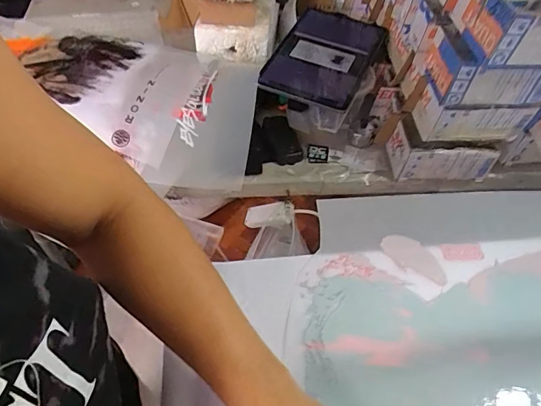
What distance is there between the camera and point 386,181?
2.436 feet

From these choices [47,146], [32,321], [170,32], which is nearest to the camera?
[32,321]

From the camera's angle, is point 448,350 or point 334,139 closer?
point 448,350

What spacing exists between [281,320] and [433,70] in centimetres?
42.6

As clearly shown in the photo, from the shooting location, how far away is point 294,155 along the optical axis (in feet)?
2.46

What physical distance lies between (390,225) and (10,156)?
0.41m

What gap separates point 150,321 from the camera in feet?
1.14

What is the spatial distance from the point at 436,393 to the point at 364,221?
19.9cm

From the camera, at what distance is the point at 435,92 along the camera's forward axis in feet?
2.10

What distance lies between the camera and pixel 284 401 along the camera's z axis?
1.112 feet

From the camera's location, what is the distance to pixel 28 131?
24.7 centimetres

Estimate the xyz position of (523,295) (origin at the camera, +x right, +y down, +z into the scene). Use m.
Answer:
(0.283, 0.103, 0.471)

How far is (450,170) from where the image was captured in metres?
0.71

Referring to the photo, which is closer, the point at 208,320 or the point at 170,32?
the point at 208,320

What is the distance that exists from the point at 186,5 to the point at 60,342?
95.1 centimetres

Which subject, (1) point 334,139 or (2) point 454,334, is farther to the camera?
(1) point 334,139

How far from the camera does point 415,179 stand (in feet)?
2.42

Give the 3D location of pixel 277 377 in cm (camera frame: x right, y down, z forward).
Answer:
(0.5, 14.3, 34.7)

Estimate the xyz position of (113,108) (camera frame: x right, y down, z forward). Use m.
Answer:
(-0.257, -0.155, 0.690)

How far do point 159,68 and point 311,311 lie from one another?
21.02 inches

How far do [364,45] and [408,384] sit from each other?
702 millimetres

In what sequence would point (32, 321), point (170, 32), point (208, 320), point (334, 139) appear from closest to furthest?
point (32, 321), point (208, 320), point (334, 139), point (170, 32)

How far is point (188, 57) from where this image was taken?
798mm
